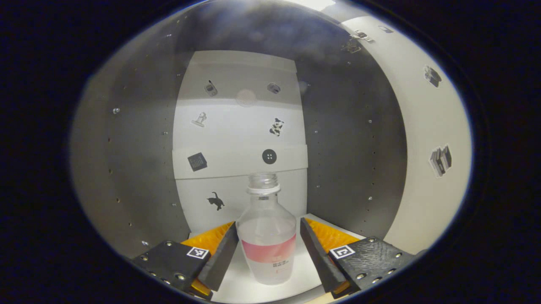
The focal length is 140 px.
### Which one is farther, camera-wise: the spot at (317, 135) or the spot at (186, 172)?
the spot at (317, 135)

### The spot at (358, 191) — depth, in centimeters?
22.4cm

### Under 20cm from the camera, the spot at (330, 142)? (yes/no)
no

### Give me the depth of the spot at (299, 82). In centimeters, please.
37.8cm

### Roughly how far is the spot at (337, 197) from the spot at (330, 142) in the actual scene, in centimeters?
15.2cm

